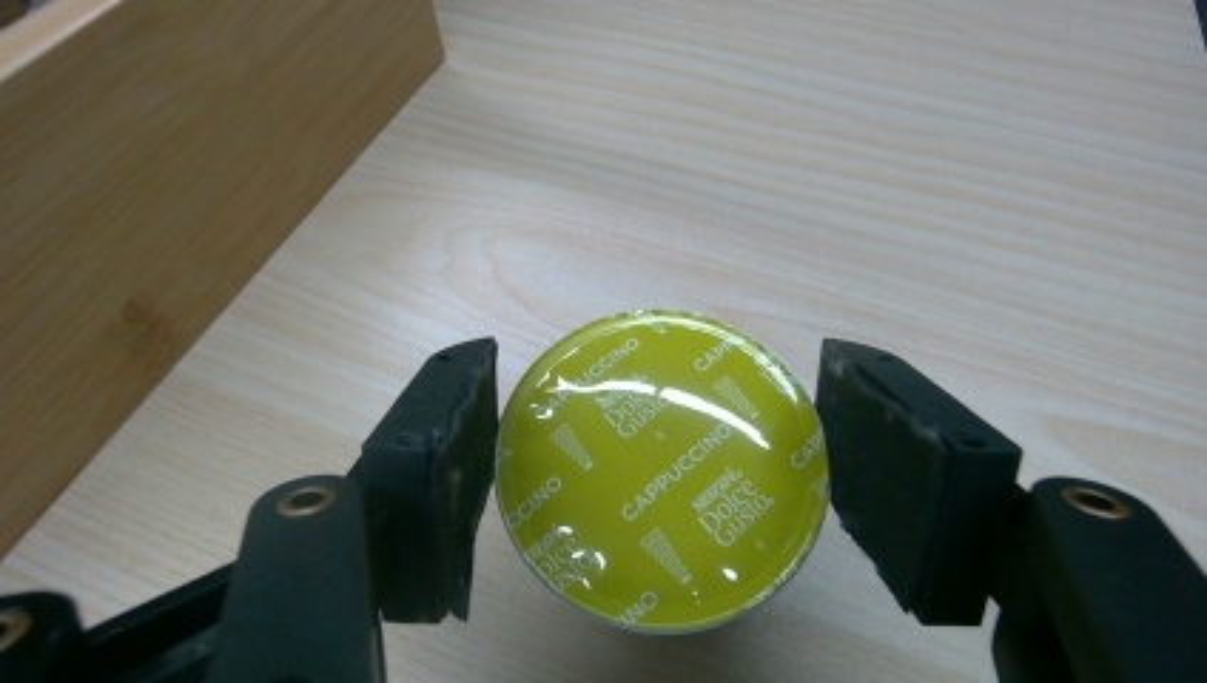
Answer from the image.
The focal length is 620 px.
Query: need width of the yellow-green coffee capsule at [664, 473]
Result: 4.5 cm
